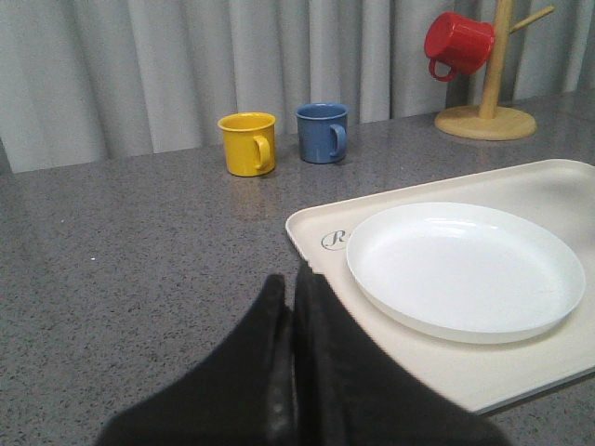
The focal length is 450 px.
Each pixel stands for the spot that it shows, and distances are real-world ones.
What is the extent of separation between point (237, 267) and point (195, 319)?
0.240ft

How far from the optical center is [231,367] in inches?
2.93

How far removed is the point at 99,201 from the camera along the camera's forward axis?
56.5 centimetres

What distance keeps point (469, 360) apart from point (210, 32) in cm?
56.4

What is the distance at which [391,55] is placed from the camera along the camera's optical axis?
0.77 meters

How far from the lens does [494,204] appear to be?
499mm

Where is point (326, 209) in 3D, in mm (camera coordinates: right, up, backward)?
(31, -8, -493)

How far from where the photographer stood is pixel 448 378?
29.5 centimetres

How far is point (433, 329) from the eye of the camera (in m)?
0.32

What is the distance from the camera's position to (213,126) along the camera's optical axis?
73.0cm

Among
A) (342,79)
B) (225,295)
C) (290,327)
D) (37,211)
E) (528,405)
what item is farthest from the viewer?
(342,79)

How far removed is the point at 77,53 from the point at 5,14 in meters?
0.09

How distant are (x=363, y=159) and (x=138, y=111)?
341 millimetres

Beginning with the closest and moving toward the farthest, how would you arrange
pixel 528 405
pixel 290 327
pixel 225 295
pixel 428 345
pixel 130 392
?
pixel 290 327 → pixel 528 405 → pixel 130 392 → pixel 428 345 → pixel 225 295

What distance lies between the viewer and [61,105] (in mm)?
635

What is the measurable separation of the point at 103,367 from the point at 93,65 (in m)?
0.47

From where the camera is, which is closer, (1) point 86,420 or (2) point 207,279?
(1) point 86,420

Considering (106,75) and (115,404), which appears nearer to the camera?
(115,404)

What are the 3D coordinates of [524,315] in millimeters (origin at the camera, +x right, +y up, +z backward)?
(167, -83, -339)

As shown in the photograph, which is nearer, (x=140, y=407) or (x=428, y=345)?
(x=140, y=407)

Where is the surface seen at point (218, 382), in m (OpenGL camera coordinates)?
(-0.012, -0.027, -0.070)

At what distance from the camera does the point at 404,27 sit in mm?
748

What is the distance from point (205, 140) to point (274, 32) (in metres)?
0.20
